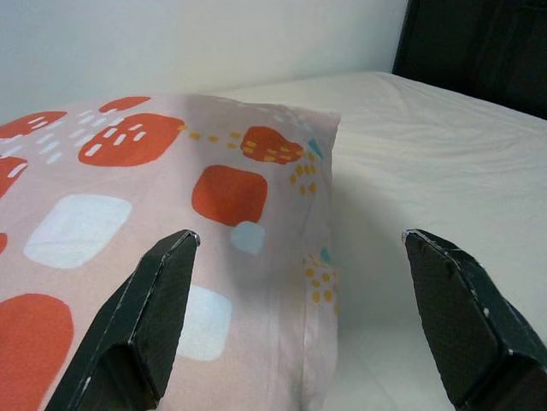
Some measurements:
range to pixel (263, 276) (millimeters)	201
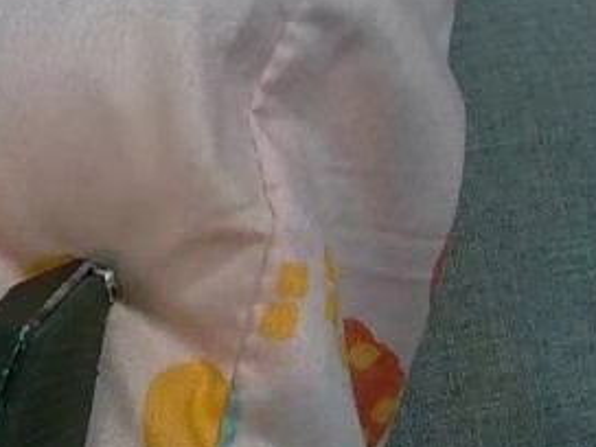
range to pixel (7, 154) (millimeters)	105
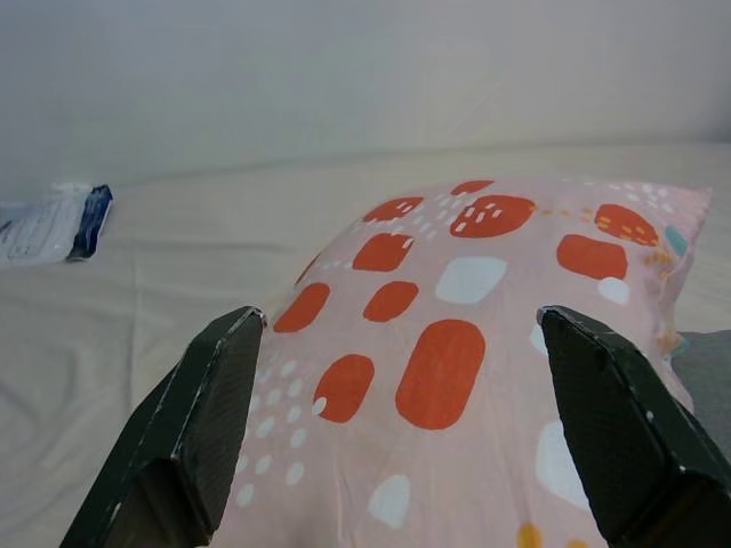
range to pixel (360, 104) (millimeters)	874
